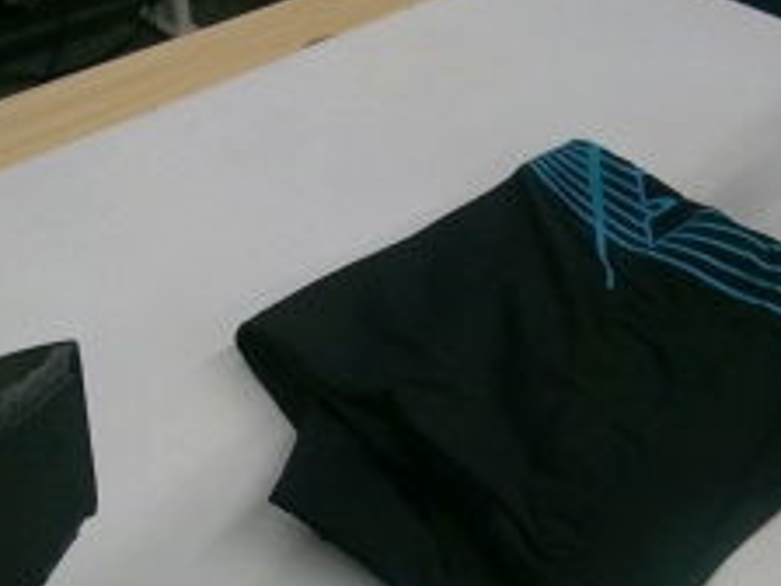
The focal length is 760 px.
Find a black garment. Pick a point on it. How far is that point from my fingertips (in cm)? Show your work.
Where the fingertips would meet: pixel (463, 361), depth: about 11.2 cm
Black garment: pixel (535, 378), depth: about 26.7 cm
Forward = object depth - fingertip depth = 26.7 - 11.2 = 15.5 cm
Right of the fingertips: about 4.0 cm
Down from the fingertips: about 1.5 cm
Distance = sqrt(forward^2 + right^2 + down^2) = sqrt(15.5^2 + 4.0^2 + 1.5^2) = 16.1 cm
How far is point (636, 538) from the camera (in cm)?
21.4
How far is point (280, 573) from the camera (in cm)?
23.2
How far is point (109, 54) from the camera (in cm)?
176.1
